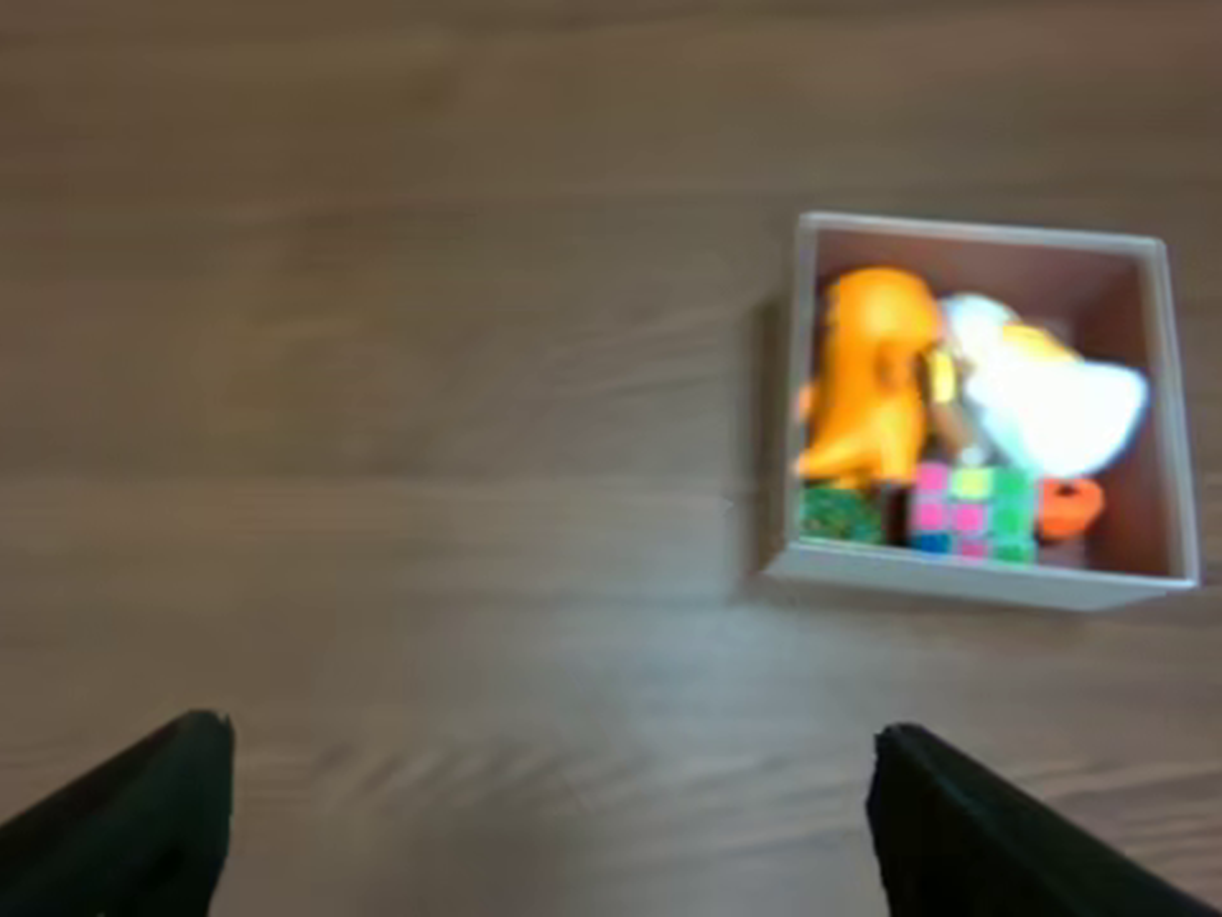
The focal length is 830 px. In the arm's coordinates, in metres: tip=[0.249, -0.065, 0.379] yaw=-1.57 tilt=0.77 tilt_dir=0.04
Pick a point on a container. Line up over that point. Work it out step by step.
Container: pixel (983, 574)
Spot straight below the gripper: (582, 735)
Error right in the image ≈ 0.204 m
Error up in the image ≈ 0.078 m
Image right, in the arm's axes = (cos(yaw), sin(yaw)) = (cos(-1.57), sin(-1.57)) = (0.001, -1.000)
Image up, in the arm's axes = (-sin(yaw), cos(yaw)) = (1.000, 0.001)
Move = error right × image right + error up × image up = 0.204 × (0.001, -1.000) + 0.078 × (1.000, 0.001) = (0.078, -0.204) m
New position = tip + move = (0.249, -0.065) + (0.078, -0.204) = (0.327, -0.269) m
Length of the move = √(0.078² + (-0.204)²) = 0.218 m
Lined up before moving (within 0.02 m)? 0.218 ≥ 0.02, so no
